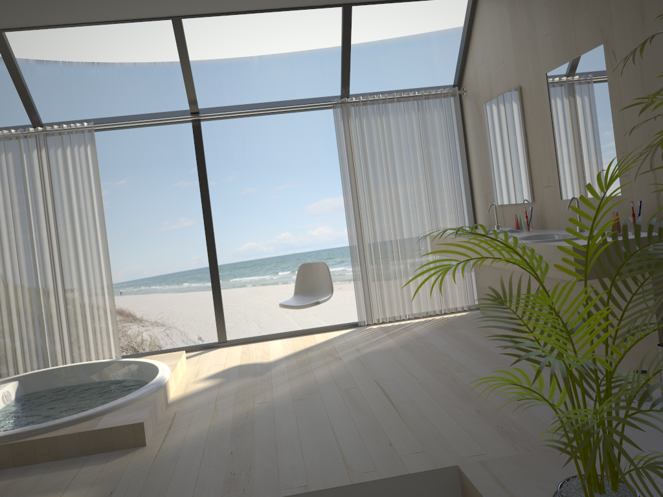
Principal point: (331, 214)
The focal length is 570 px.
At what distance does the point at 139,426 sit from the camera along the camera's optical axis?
295 centimetres

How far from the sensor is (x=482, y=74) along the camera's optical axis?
4921 millimetres

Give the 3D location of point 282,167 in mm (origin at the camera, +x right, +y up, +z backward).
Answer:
(-1320, 1266, -15478)

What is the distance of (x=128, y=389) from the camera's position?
401 cm

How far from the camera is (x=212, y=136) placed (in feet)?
50.0

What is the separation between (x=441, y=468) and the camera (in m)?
2.32

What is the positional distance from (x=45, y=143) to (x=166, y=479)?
3398 mm

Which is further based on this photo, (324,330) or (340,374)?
(324,330)

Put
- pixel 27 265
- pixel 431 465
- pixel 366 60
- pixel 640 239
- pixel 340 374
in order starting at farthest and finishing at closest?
pixel 366 60 > pixel 27 265 > pixel 340 374 > pixel 431 465 > pixel 640 239

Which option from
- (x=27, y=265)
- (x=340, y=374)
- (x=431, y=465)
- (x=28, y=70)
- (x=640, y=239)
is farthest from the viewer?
(x=28, y=70)

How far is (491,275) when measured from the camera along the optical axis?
16.1 feet

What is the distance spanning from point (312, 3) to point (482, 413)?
330 centimetres

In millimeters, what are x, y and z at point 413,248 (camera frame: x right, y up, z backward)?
(749, -317, -5242)

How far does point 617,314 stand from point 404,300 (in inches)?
88.7

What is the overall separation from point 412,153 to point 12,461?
12.6 ft

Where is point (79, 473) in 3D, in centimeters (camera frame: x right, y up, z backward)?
(-119, -122, -271)

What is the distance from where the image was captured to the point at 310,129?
1550cm

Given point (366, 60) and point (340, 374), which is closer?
point (340, 374)

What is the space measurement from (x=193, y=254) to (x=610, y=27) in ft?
43.1

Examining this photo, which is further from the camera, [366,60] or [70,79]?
[366,60]

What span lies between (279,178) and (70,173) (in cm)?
1062

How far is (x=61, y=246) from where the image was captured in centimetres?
489

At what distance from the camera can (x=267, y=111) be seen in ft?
16.7
